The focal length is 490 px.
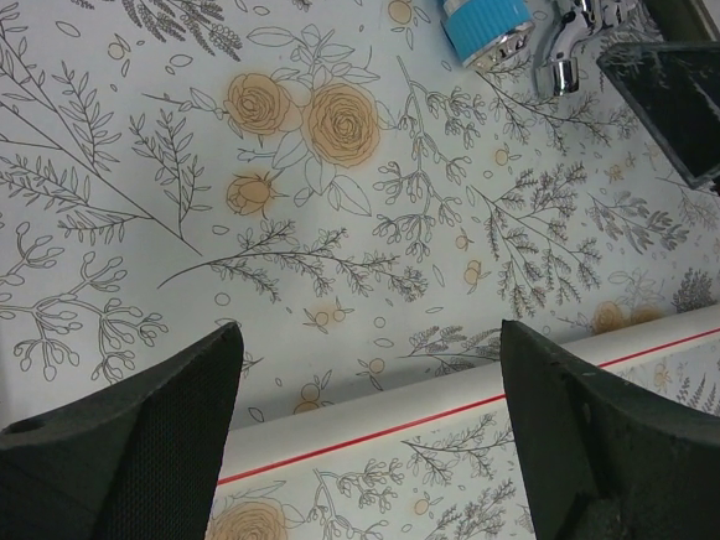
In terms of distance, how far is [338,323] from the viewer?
23.9cm

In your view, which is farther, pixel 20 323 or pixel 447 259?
pixel 447 259

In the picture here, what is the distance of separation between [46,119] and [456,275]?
19.7 cm

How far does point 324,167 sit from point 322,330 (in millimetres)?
77

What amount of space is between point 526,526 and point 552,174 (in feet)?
0.73

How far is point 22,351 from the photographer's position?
7.34 inches

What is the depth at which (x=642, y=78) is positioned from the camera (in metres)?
0.22

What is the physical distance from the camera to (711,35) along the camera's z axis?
0.30m

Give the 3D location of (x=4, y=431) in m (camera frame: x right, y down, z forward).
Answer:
(-0.055, 0.025, 0.077)

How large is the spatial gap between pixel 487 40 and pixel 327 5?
0.246 ft

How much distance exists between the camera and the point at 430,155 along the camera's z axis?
0.25m

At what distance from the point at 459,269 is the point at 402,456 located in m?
0.11

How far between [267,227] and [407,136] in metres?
0.09

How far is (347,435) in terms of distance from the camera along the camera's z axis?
21.5 cm

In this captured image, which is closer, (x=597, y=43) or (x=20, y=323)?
(x=20, y=323)

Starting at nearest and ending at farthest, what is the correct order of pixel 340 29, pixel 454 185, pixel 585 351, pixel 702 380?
pixel 340 29 → pixel 454 185 → pixel 585 351 → pixel 702 380

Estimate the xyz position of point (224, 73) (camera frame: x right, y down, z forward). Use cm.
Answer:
(-5.7, -8.3, 20.8)

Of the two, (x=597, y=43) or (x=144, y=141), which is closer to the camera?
(x=144, y=141)

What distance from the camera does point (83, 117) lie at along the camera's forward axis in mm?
188

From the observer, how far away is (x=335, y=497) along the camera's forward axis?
246 mm

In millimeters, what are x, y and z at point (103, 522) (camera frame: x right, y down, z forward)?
(-39, 38, 74)

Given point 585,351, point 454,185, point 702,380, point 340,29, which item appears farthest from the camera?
point 702,380

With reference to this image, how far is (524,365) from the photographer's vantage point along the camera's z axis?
0.12 meters
